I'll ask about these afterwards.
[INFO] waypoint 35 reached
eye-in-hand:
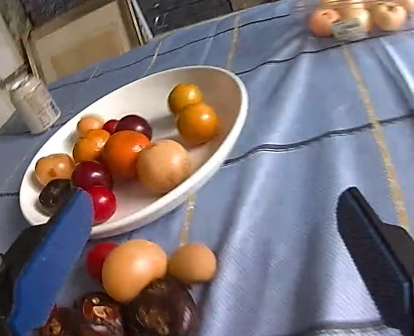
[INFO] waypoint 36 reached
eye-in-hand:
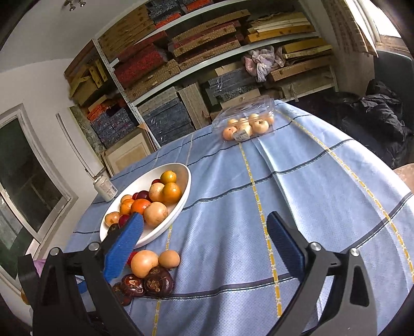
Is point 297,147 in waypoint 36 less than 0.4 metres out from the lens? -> yep
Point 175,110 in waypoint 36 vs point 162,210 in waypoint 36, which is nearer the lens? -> point 162,210 in waypoint 36
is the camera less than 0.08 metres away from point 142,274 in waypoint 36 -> nope
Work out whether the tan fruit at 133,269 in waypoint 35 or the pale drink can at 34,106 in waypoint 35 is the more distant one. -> the pale drink can
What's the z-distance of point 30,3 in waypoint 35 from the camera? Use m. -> 1.457 metres
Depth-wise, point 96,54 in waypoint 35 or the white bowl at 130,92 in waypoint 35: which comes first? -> the white bowl at 130,92 in waypoint 35
